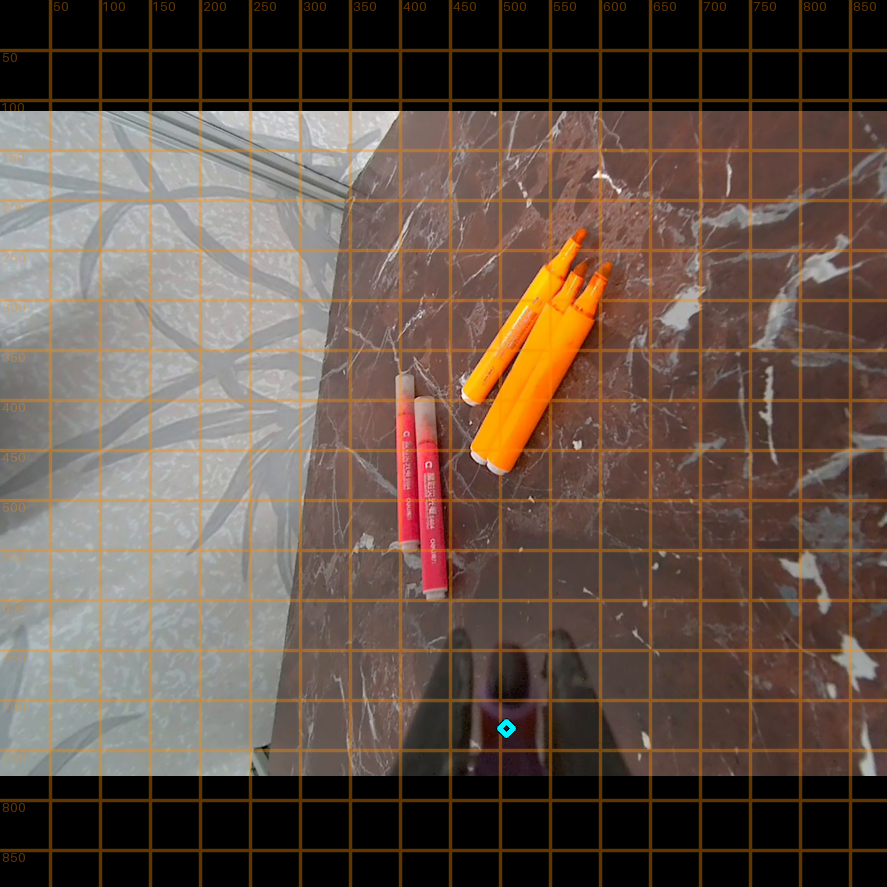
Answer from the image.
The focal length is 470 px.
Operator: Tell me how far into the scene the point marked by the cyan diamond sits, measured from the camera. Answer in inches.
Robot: 2.7
